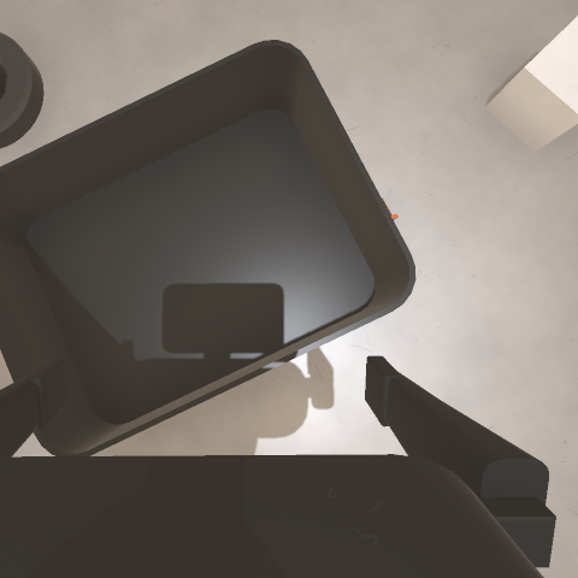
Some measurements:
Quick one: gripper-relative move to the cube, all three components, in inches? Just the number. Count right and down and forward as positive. (8.2, -5.4, 5.4)
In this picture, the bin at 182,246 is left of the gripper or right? left
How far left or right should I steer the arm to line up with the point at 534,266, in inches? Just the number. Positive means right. 8.5
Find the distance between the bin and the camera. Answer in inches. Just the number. 12.5
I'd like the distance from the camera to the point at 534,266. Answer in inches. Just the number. 12.0
